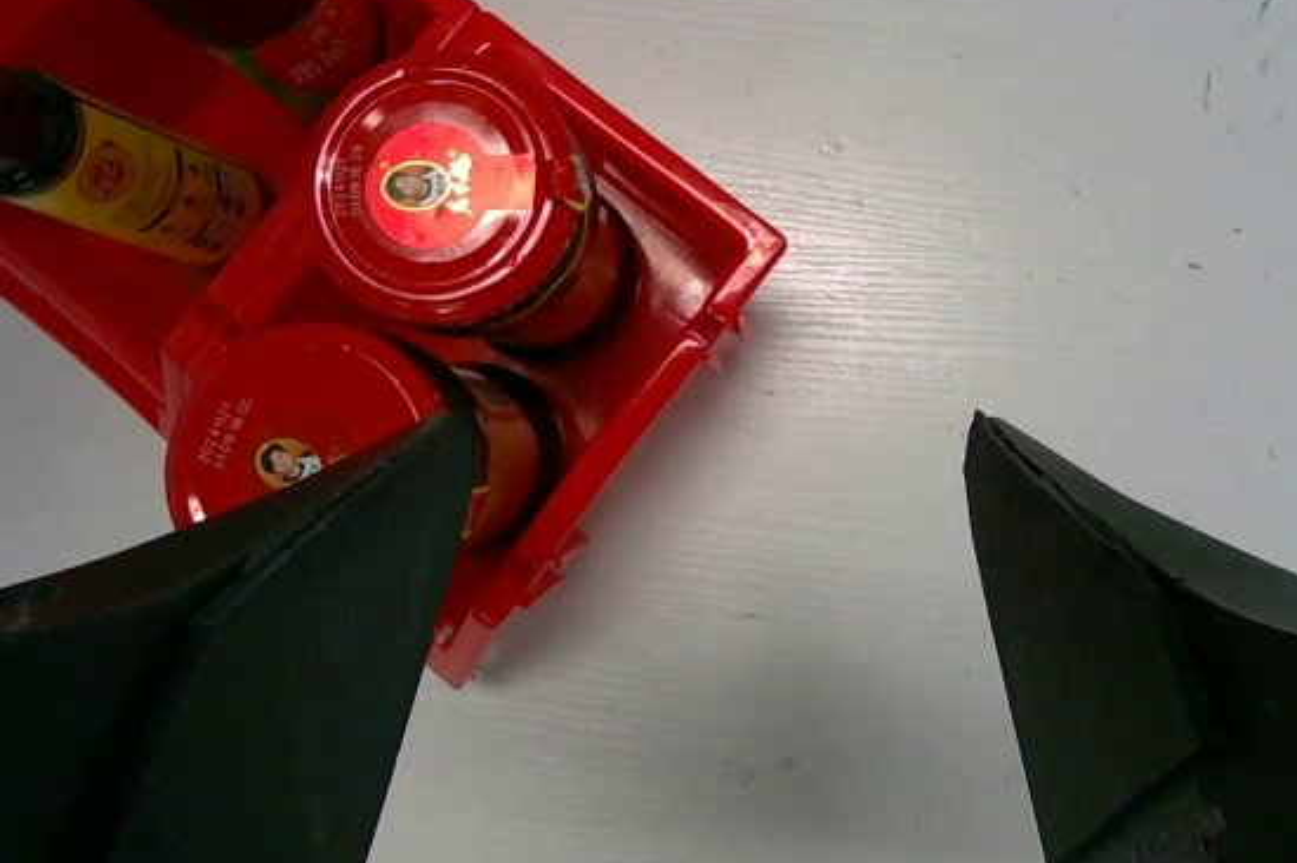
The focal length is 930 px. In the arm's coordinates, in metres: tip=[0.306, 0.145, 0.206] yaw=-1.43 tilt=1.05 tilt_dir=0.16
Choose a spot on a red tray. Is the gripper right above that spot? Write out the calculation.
Red tray: at (145, 321)
Going straight down, the gripper lands at: (760, 466)
Offset right in the image ≈ -0.221 m
Offset up in the image ≈ 0.050 m
Image right, in the arm's axes = (cos(yaw), sin(yaw)) = (cos(-1.43), sin(-1.43)) = (0.140, -0.990)
Image up, in the arm's axes = (-sin(yaw), cos(yaw)) = (0.990, 0.140)
Move = offset right * image right + offset up * image up = -0.221 * (0.140, -0.990) + 0.050 * (0.990, 0.140) = (0.019, 0.226) m
New position = tip + move = (0.306, 0.145) + (0.019, 0.226) = (0.325, 0.371) m
Distance to move = sqrt(0.019^2 + 0.226^2) = 0.227 m
Lined up (within 0.02 m)? 0.227 >= 0.02, so no
